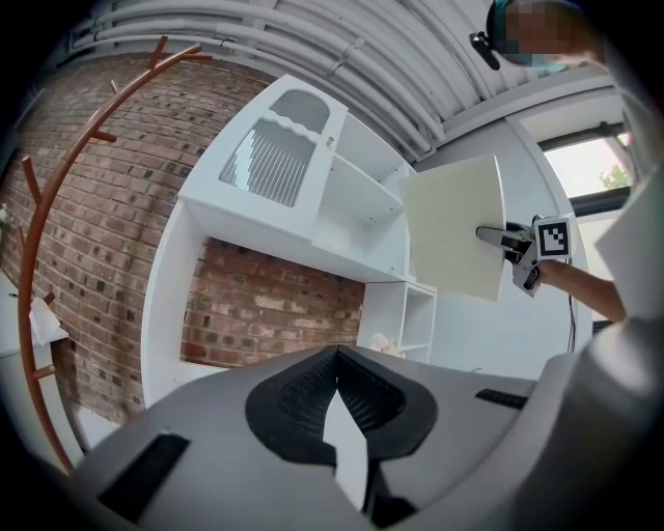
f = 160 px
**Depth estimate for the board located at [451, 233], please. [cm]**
30.8 cm

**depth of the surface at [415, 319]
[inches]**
29.3 in

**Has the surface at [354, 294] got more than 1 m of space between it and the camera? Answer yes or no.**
no

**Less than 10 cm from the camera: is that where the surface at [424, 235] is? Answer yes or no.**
no

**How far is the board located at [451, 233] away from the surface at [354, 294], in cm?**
57.5 cm

